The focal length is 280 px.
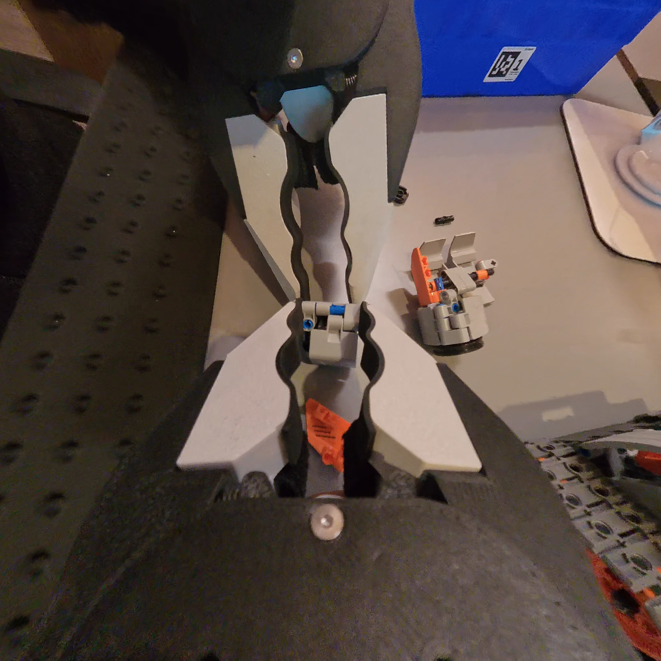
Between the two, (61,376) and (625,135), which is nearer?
(61,376)

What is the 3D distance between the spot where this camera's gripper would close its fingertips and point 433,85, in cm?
29.3

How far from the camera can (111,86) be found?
0.693 feet

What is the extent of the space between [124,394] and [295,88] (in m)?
0.17

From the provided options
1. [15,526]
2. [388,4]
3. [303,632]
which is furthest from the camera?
[15,526]

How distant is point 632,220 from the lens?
0.892ft

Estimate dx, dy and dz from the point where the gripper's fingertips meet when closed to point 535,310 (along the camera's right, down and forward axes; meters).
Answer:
(0.164, -0.001, 0.070)

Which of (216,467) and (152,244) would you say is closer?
(216,467)

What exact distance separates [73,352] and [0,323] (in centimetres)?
6.6

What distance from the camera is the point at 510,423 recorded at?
187 millimetres

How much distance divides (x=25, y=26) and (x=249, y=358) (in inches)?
84.30

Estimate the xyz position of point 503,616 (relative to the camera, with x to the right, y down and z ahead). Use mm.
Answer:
(25, 41, 40)

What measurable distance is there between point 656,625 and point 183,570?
146mm

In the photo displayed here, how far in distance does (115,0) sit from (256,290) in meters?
0.25

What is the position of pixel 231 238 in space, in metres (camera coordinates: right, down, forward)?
(-0.073, -0.068, 0.205)

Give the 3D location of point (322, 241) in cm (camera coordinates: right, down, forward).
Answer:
(-0.6, -7.0, 21.6)

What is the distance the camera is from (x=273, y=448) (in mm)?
68

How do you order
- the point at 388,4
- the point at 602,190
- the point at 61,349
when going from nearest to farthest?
the point at 388,4 → the point at 61,349 → the point at 602,190

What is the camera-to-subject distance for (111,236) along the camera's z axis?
0.559 ft

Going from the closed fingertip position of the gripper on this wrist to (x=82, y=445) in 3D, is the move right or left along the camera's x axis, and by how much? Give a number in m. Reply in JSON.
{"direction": "left", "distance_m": 0.118}

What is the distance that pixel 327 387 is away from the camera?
0.586ft

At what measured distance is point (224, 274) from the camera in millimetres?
195

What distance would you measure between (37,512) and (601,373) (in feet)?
1.14

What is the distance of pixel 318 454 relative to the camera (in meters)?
0.16

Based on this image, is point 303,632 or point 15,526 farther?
point 15,526

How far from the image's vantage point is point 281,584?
42 mm

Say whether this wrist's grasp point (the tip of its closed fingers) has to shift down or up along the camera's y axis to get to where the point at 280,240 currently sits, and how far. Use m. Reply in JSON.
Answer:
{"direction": "up", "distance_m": 0.031}
